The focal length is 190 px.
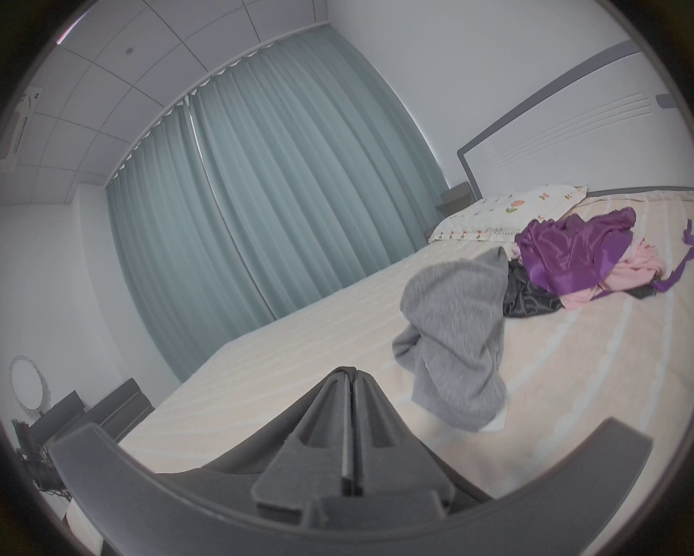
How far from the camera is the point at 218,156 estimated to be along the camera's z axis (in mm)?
1186

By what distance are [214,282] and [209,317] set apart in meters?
0.342

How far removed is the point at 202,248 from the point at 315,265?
98.2cm

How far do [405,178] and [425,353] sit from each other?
145.0 centimetres

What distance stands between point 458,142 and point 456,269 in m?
1.243

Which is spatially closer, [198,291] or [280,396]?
[280,396]

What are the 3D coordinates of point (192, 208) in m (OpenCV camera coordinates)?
(-1.309, -0.589, 1.252)

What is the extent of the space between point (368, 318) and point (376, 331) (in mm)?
94

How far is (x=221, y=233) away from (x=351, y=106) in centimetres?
146.3

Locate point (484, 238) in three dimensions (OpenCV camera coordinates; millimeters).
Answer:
(517, -146, 597)

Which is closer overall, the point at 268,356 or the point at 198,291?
the point at 268,356

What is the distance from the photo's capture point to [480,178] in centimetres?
93.3

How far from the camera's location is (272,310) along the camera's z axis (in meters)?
1.399

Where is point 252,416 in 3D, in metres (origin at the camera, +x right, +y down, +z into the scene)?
(-0.186, 0.274, 0.294)

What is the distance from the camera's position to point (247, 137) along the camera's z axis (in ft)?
3.851

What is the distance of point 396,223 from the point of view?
4.377 ft

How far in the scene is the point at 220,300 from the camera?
1.390 metres

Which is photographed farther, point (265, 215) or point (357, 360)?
point (265, 215)

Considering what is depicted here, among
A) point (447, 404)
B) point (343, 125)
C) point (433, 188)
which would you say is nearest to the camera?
point (447, 404)

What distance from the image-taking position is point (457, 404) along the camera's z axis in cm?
12.9

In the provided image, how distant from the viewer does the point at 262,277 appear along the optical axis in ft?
4.464

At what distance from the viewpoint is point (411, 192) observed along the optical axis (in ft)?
4.371

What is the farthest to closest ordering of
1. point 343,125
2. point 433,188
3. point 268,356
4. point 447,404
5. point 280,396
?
point 433,188
point 343,125
point 268,356
point 280,396
point 447,404
